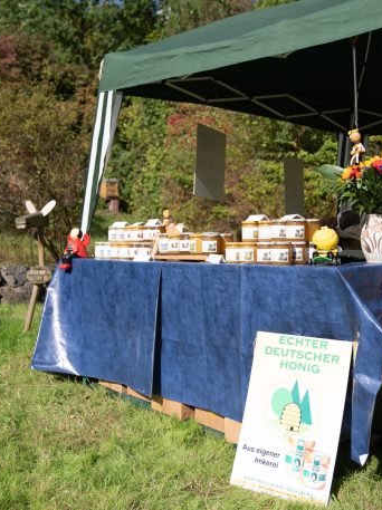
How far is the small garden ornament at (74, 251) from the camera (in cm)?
412.1
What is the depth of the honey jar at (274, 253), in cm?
305.1
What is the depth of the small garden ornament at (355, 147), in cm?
337.3
